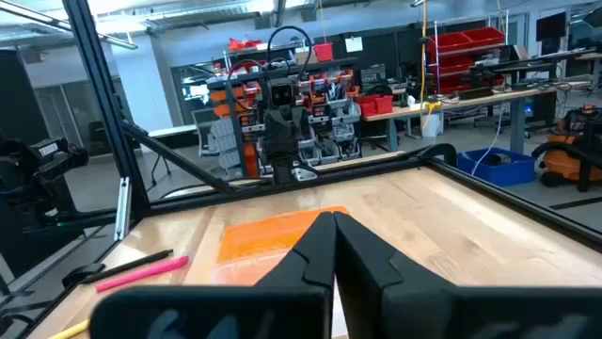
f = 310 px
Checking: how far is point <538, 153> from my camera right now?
246.5 cm

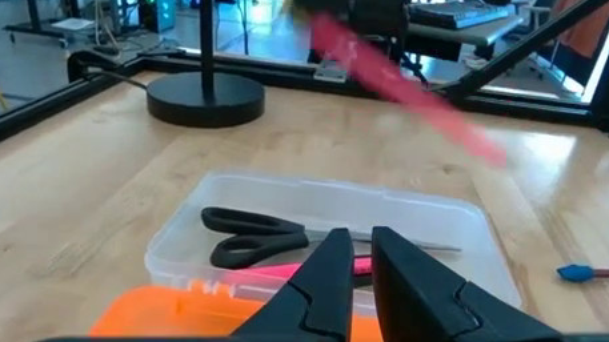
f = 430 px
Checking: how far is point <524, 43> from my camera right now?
62.3 cm

